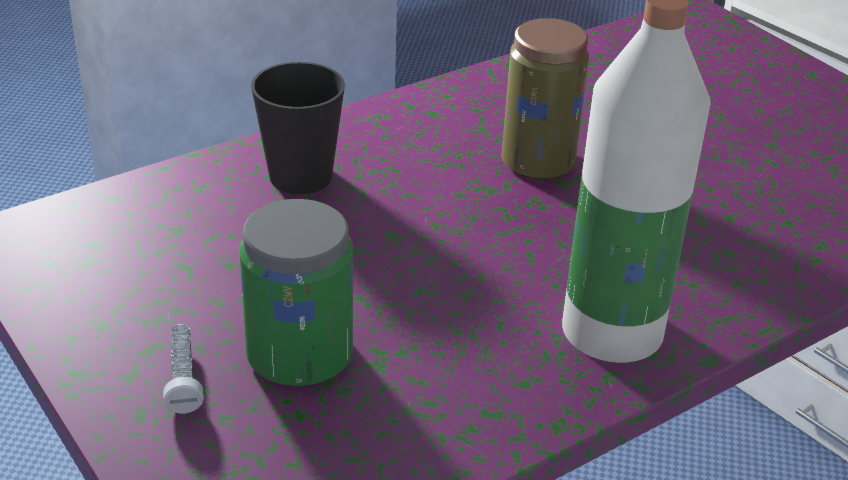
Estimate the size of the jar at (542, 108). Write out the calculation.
Real size: about 15.8 cm
Endpoints: (534, 178), (554, 19)
Size in the image = sqrt((554 - 534)^2 + (178 - 19)^2) = 160 px
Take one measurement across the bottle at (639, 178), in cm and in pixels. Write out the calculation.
Real size: about 8.5 cm
Endpoints: (583, 168), (692, 189)
Size in the image = sqrt((692 - 583)^2 + (189 - 168)^2) = 111 px
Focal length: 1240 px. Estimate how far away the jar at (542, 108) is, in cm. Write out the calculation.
Depth = focal length * real size / size in the image = 1240 * 15.8 / 160 = 122.5 cm
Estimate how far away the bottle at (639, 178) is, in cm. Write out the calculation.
Depth = focal length * real size / size in the image = 1240 * 8.5 / 111 = 95.0 cm
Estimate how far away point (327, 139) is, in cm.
119.3
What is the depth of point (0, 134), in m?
3.028
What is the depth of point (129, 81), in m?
2.470
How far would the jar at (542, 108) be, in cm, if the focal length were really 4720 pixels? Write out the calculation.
Depth = focal length * real size / size in the image = 4720 * 15.8 / 160 = 466.1 cm
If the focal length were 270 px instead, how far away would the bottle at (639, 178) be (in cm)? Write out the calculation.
Depth = focal length * real size / size in the image = 270 * 8.5 / 111 = 20.7 cm
